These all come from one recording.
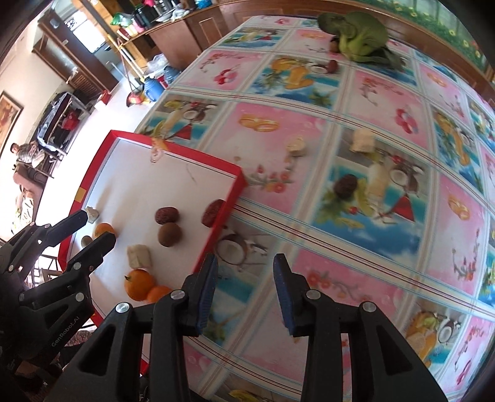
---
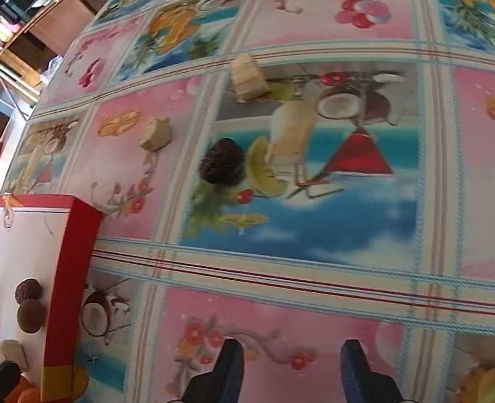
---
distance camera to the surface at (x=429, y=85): 15.4 centimeters
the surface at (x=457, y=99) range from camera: 14.4 centimeters
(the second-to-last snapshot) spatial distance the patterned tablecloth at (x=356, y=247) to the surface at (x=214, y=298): 14.4 centimeters
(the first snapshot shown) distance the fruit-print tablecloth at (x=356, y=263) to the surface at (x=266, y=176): 12.5 centimeters
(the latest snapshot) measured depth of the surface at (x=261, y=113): 19.0 centimeters
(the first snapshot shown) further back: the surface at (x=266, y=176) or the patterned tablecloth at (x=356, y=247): the surface at (x=266, y=176)
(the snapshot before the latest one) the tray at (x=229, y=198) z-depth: 17.3 centimeters
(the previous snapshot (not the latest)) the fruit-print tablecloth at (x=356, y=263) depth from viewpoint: 14.9 centimeters
